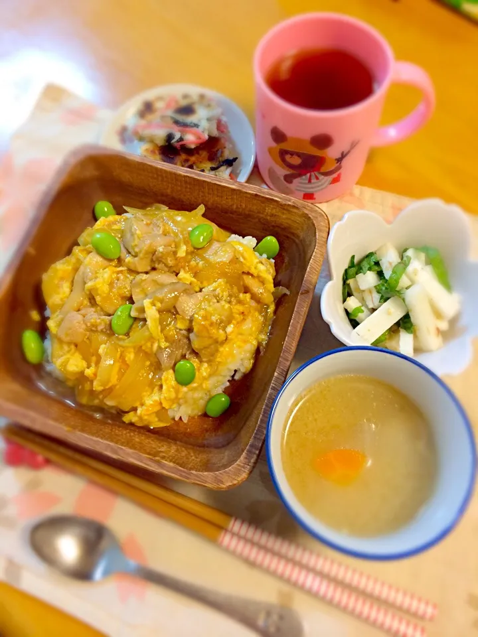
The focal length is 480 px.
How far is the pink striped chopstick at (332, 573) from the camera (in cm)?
24.4
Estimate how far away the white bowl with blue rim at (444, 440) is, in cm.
21.3
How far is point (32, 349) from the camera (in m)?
0.281
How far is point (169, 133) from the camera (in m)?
0.360
